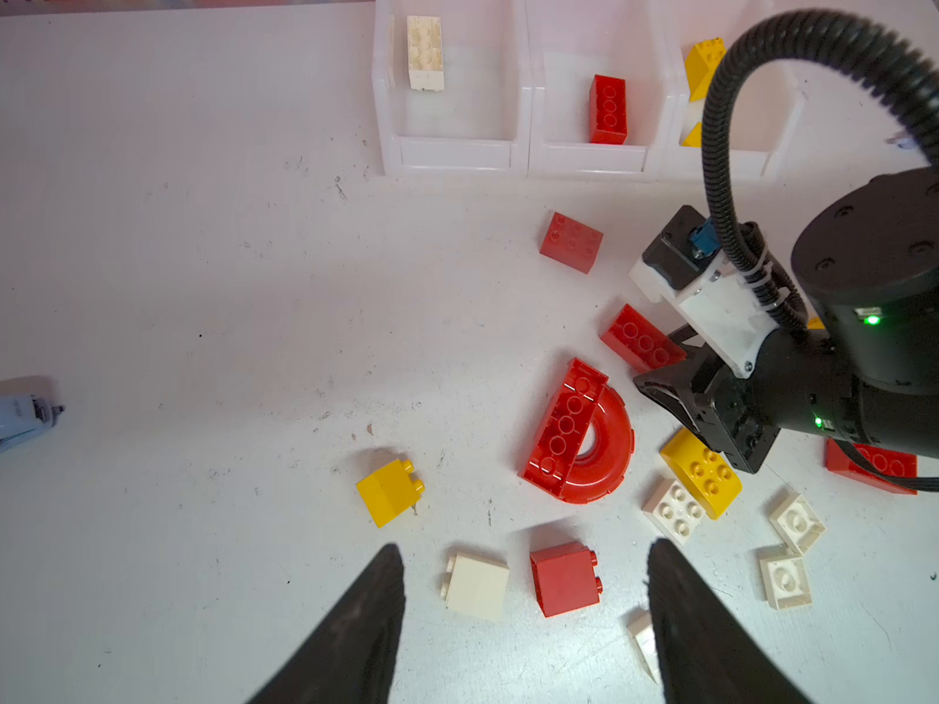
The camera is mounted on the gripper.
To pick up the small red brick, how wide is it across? 4.1 centimetres or so.
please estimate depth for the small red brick Somewhere near 26.8 centimetres.
